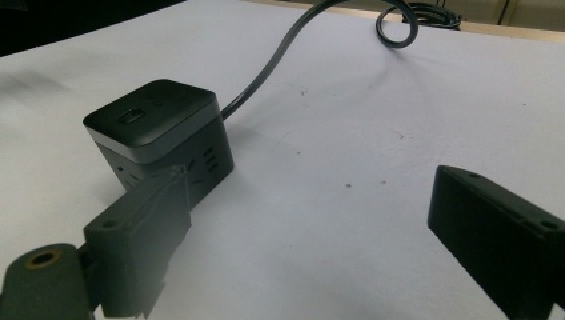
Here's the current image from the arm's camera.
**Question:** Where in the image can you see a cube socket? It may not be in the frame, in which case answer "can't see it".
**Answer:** (160, 130)

